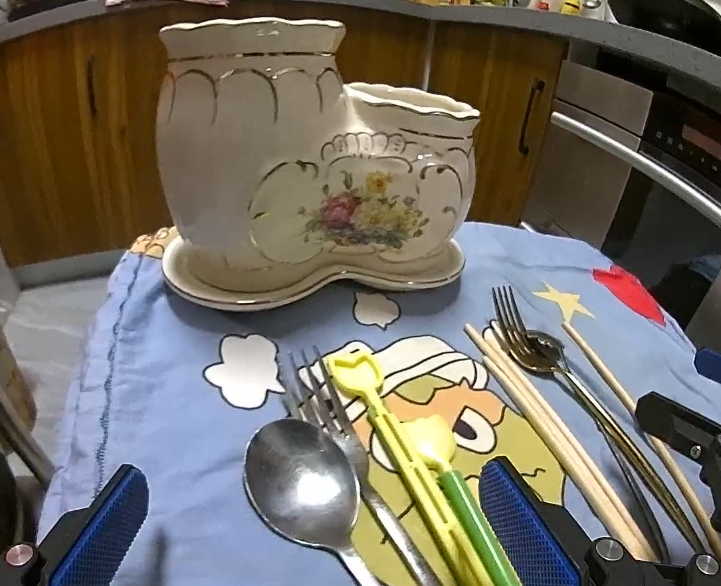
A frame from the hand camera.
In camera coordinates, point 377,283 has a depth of 9.3 in.
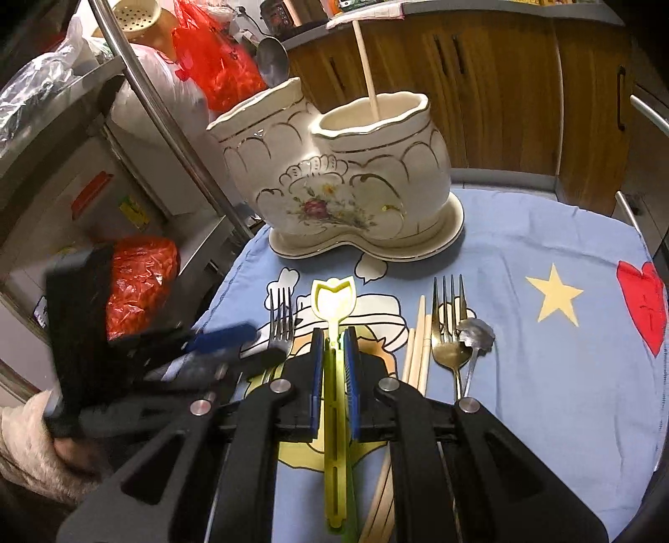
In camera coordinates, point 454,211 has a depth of 7.5 in.
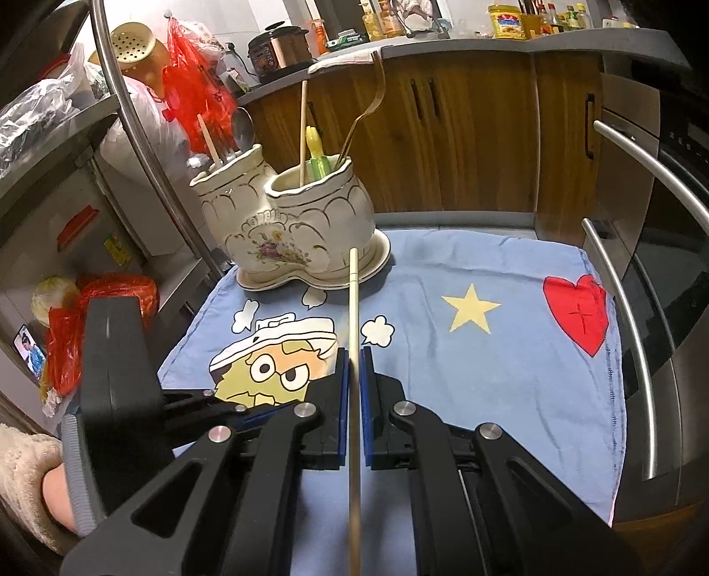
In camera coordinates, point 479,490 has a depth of 2.0 in.
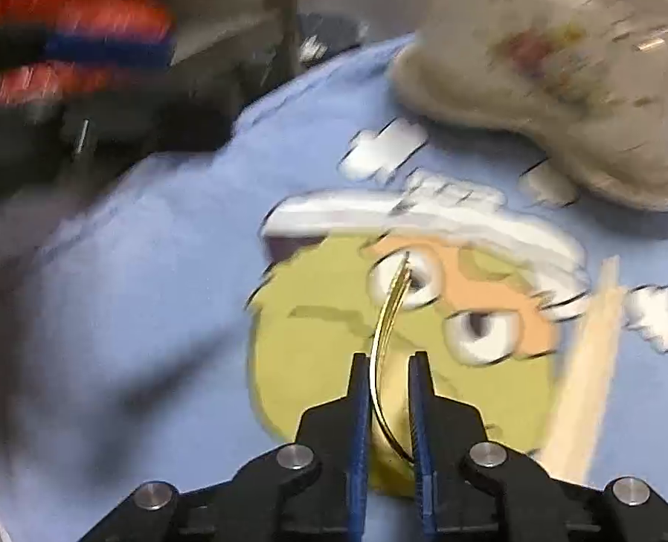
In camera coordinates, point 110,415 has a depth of 5.8 in.
